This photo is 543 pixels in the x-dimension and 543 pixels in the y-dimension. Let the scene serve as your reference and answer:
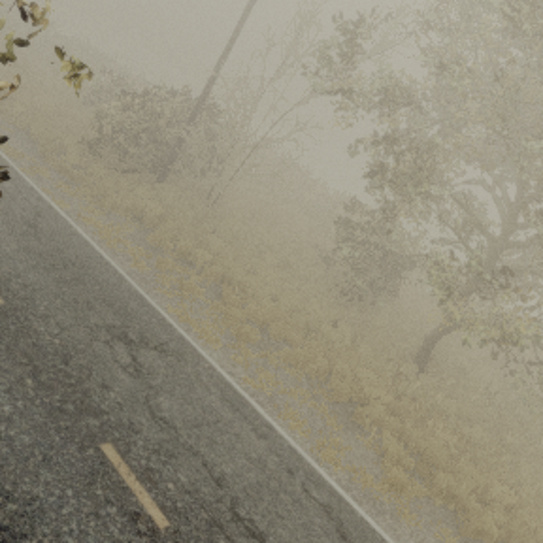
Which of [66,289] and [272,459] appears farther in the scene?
[66,289]

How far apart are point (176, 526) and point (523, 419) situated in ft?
40.1

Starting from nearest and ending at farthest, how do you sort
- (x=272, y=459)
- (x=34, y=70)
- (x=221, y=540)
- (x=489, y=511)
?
(x=221, y=540), (x=272, y=459), (x=489, y=511), (x=34, y=70)

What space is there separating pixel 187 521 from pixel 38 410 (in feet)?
8.58

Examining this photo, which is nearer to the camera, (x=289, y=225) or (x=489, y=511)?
(x=489, y=511)

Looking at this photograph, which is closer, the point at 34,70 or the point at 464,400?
the point at 464,400

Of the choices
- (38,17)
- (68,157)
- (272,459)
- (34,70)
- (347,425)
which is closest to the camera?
(38,17)

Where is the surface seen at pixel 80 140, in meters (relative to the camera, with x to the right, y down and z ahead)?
(-7.04, -4.94, 21.89)

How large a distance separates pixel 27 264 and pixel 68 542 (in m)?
6.45

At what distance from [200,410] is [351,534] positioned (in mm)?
3103

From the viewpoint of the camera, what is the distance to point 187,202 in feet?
71.5

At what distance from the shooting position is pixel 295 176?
32363 mm

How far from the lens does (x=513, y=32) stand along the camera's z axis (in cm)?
1240

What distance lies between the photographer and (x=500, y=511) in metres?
12.9

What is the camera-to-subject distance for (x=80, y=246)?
14675 mm

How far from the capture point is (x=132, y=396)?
10.5m

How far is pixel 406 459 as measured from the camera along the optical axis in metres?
13.1

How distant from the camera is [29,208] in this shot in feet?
49.7

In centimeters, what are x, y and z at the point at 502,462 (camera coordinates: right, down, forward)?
(537, 425, 1491)

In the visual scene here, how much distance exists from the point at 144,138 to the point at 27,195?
7946 mm

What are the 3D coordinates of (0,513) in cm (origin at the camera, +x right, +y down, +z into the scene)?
(-306, 263, 760)

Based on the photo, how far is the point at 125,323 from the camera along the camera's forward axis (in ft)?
40.9
